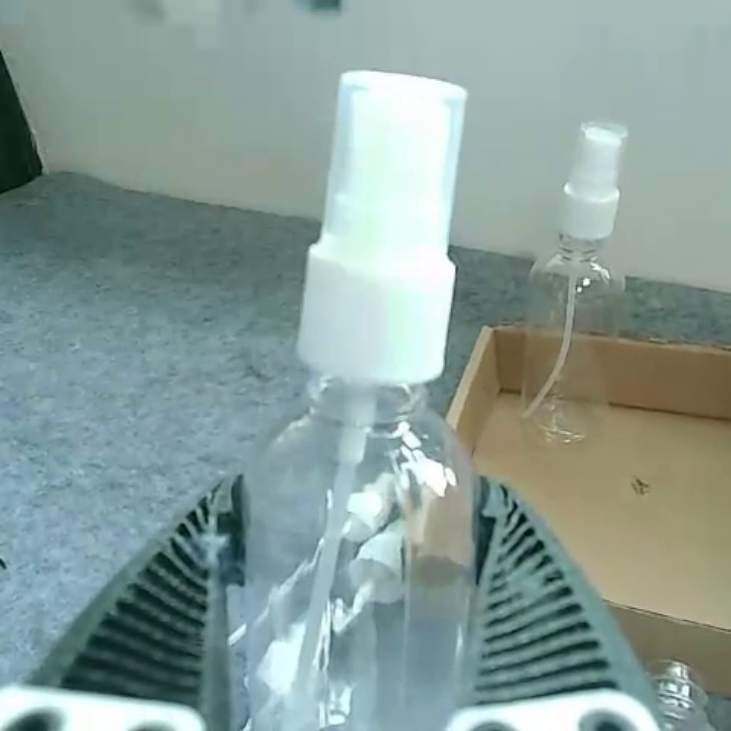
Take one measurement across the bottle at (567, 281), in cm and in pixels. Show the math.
True size ≈ 4.0 cm
Opposite edges: (529, 279), (623, 286)
Apparent size = √((623 − 529)² + (286 − 279)²) = 94 px
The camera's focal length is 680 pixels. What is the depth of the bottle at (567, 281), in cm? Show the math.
Depth = focal length × true size ÷ apparent size = 680 × 4.0 ÷ 94 = 28.9 cm
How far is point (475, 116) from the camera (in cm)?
45.9
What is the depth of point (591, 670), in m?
0.08
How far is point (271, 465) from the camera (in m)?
0.12
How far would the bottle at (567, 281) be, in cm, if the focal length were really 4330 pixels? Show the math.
Depth = focal length × true size ÷ apparent size = 4330 × 4.0 ÷ 94 = 184.3 cm
